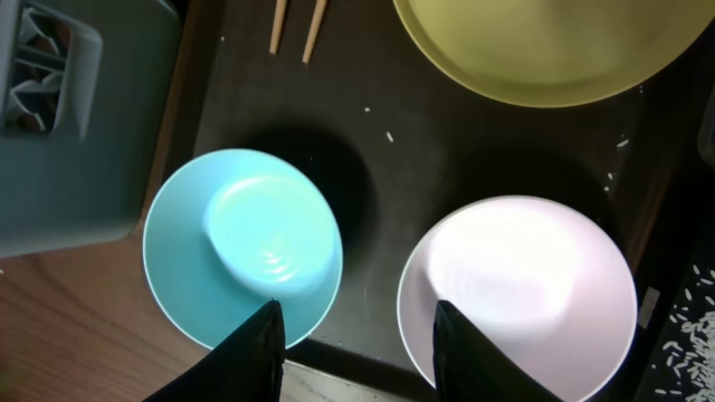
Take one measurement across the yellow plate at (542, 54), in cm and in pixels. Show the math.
Real span: about 13.5 cm
Edges: (425, 53), (679, 53)
Span in the image = 679 - 425 = 254 px
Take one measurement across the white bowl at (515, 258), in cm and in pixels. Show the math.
Real span: about 11.7 cm
Edges: (401, 281), (635, 310)
Span in the image = sqrt((635 - 401)^2 + (310 - 281)^2) = 236 px
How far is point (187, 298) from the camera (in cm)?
22.5
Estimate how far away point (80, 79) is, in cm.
19.8
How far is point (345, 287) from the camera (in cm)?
24.5
